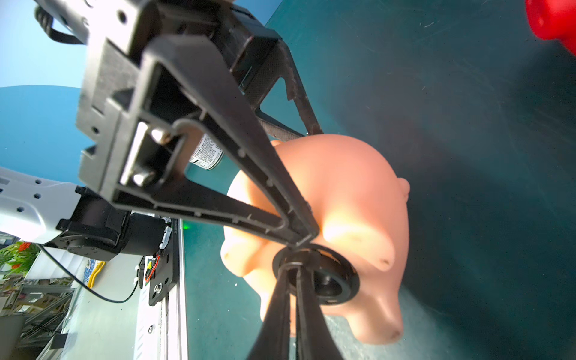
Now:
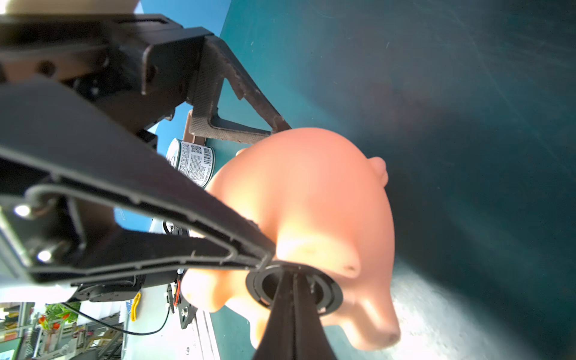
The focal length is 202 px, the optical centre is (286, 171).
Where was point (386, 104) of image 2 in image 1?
[412, 137]
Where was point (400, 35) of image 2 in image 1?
[435, 83]
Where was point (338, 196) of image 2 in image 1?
[381, 194]
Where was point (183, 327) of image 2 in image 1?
[151, 303]
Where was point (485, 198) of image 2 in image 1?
[489, 235]
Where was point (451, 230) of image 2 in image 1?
[454, 258]
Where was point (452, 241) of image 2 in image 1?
[454, 267]
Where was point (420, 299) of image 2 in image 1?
[415, 314]
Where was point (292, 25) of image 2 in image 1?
[334, 47]
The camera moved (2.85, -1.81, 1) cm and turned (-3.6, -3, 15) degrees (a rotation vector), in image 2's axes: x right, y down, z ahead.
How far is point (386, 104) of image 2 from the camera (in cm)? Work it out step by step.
Match in image 1: (412, 137)
Lens distortion: small
With the camera's turn undone = (412, 137) rotated by (3.6, 3, -15) degrees = (414, 88)
Shift in x = 414 − 386 = 28 px
Pixels from centre = 414 − 286 = 128 px
Depth = (focal length × move right − pixels from centre × move ahead) ÷ shift = (202 × 2.85 − 128 × 1) ÷ 28 = (575.7 − 128) ÷ 28 = 447.7 ÷ 28 = 16.0 cm
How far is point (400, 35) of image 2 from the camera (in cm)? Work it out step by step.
Match in image 1: (435, 83)
Lens distortion: small, but non-square pixels can throw off triangulation
Depth ≈ 15.5 cm
